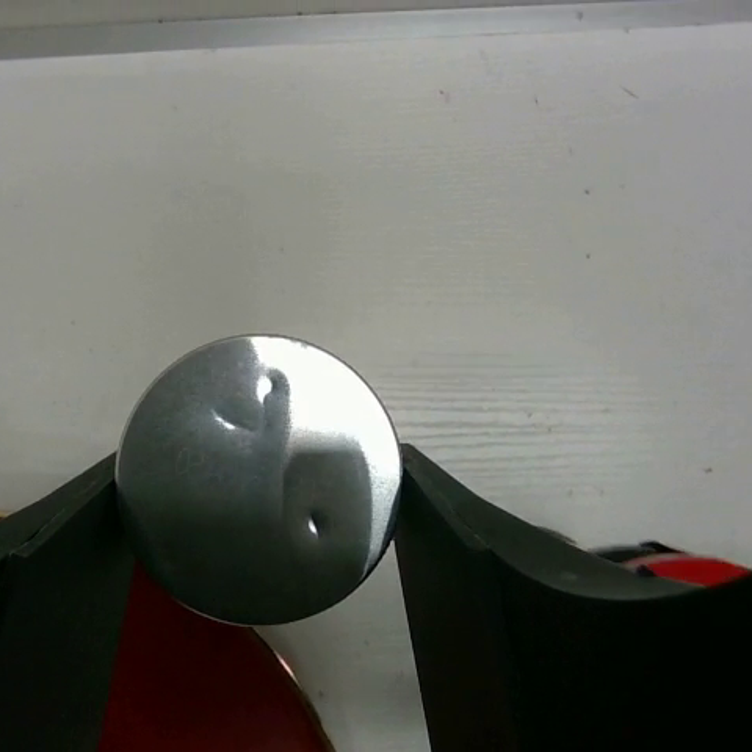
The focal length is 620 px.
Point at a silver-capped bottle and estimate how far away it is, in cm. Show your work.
Pixel: (259, 475)
Opposite edges: (258, 336), (258, 624)
Apparent span = 624 - 336 = 288 px
True span ≈ 5.8 cm
Distance from the camera = focal length · true span / apparent span = 620 · 5.8 / 288 = 12.5 cm
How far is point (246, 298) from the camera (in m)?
0.29
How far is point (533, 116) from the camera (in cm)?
30.1
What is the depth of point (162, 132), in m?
0.31
